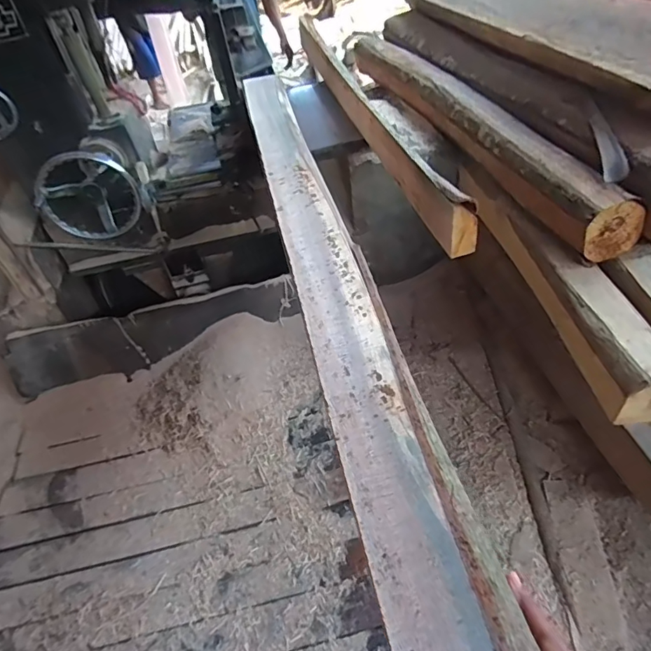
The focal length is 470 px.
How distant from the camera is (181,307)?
195.9cm

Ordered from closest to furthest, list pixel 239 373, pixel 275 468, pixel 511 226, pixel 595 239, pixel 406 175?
pixel 595 239
pixel 406 175
pixel 511 226
pixel 275 468
pixel 239 373

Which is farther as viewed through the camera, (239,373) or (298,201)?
(239,373)

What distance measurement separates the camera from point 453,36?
2070 millimetres

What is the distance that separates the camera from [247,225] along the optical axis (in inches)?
75.31

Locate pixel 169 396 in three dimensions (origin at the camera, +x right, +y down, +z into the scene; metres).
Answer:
(-0.607, 0.278, 1.875)

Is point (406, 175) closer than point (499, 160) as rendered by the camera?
Yes

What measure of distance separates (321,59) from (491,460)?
1744 mm

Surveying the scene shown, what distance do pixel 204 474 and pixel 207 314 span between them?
0.660 metres

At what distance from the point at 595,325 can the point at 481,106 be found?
97.5 centimetres

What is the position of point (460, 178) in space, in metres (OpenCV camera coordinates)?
(0.528, -0.575, 1.815)

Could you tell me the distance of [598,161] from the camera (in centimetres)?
123.7

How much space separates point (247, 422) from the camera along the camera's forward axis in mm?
1770

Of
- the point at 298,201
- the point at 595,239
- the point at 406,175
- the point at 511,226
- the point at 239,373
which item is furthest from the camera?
the point at 239,373

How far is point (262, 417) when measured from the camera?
1793mm

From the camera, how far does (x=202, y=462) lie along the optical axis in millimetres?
1708

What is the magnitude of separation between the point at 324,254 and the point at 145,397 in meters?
1.374

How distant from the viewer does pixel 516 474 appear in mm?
1538

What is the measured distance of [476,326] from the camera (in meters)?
1.965

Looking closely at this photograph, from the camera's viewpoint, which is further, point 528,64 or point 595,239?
point 528,64

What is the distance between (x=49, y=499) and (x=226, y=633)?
0.814 meters

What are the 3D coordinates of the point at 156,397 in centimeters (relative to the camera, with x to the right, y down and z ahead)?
(-67.8, 28.9, 192.9)

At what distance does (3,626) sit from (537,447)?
5.683ft
